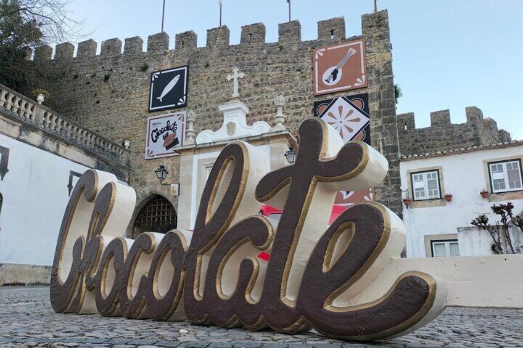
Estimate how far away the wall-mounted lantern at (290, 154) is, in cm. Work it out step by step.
Edge pixels: (290, 146), (290, 164)
Physical span ~ 38.8 cm
Apparent span = 164 - 146 = 18 px
Focal length ~ 440 px
Depth = focal length * physical span / apparent span = 440 * 38.8 / 18 = 948.4 cm
